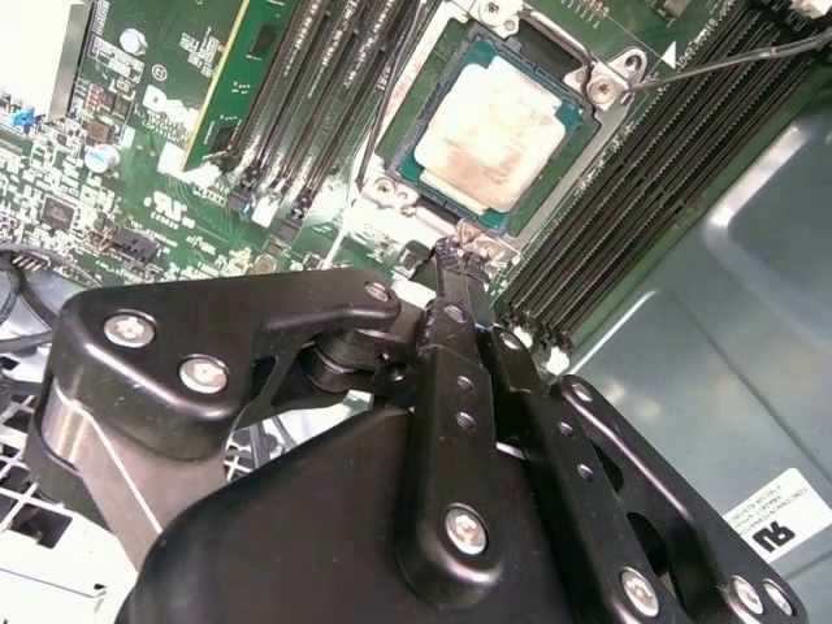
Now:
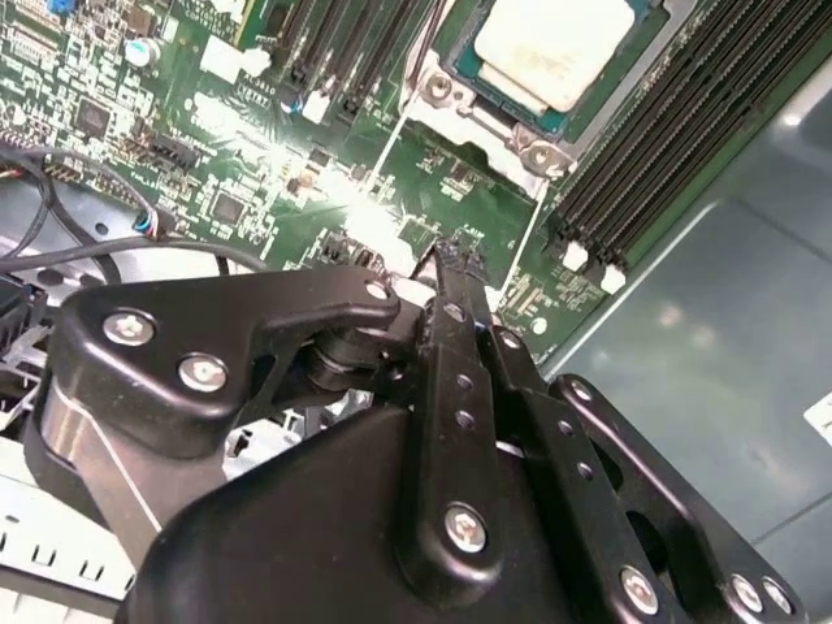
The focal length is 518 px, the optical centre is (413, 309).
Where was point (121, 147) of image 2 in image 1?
[86, 239]
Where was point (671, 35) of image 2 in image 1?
[604, 142]
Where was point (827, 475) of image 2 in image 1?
hidden
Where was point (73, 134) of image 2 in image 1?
[39, 227]
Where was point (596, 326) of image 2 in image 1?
hidden
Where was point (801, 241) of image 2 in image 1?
[720, 347]
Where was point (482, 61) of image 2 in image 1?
[423, 168]
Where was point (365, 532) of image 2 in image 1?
on the gripper
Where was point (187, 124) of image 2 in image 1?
[148, 219]
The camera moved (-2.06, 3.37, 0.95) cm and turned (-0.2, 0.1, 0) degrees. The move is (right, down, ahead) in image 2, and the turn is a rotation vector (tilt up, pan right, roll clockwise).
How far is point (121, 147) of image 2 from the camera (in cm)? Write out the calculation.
In image 1: (86, 239)
Lens distortion: small
Corrected for the turn = (86, 239) rotated by (0.2, -0.1, 0) degrees = (85, 237)
Shift in y = 237 - 147 = 90 px
Pixels from centre = 237 - 309 = -72 px
Depth = (focal length * move down - pixels from centre * move ahead) / shift = (518 * 3.37 - (-72) * 0.95) / 90 = (1745.66 - (-68.4)) / 90 = 1814.06 / 90 = 20.2 cm
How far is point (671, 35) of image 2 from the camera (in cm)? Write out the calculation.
In image 1: (604, 142)
Lens distortion: small
Corrected for the turn = (604, 142) rotated by (0.2, -0.1, 0) degrees = (603, 140)
Shift in y = 140 - 35 = 105 px
Pixels from centre = 140 - 309 = -169 px
Depth = (focal length * move down - pixels from centre * move ahead) / shift = (518 * 3.37 - (-169) * 0.95) / 105 = (1745.66 - (-160.55)) / 105 = 1906.21 / 105 = 18.2 cm
